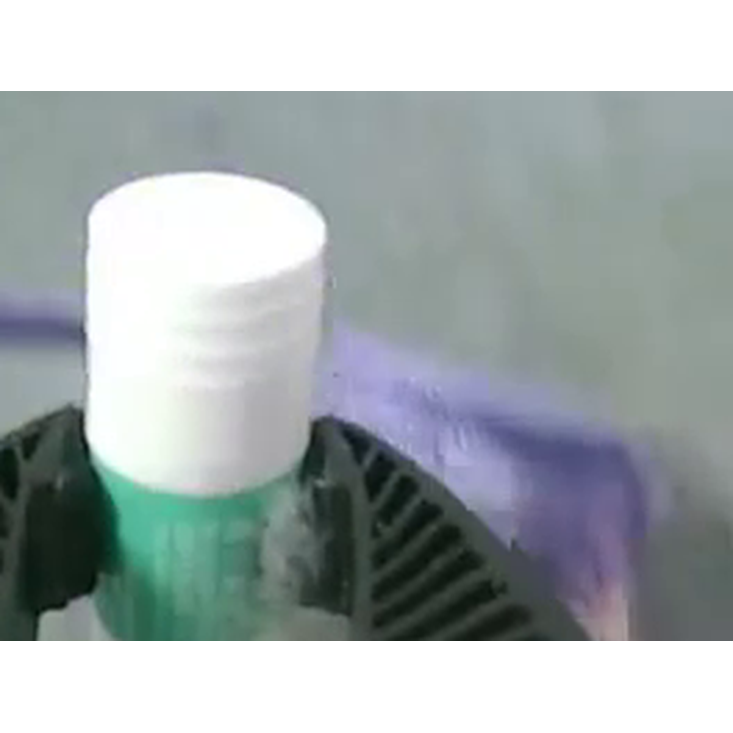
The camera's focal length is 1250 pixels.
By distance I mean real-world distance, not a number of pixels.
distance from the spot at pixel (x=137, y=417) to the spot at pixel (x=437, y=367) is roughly 293 millimeters
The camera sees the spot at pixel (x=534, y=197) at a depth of 444 millimeters.
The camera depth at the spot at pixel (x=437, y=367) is 407 millimeters.
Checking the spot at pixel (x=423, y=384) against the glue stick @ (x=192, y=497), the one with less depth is the glue stick @ (x=192, y=497).
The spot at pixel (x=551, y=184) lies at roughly 447 millimeters from the camera.
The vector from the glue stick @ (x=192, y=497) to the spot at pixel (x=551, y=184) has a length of 346 millimeters.
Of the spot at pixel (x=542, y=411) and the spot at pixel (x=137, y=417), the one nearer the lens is the spot at pixel (x=137, y=417).
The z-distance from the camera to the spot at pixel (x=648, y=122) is 459 millimeters.
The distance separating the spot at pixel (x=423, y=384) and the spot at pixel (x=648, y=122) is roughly 138 millimeters.
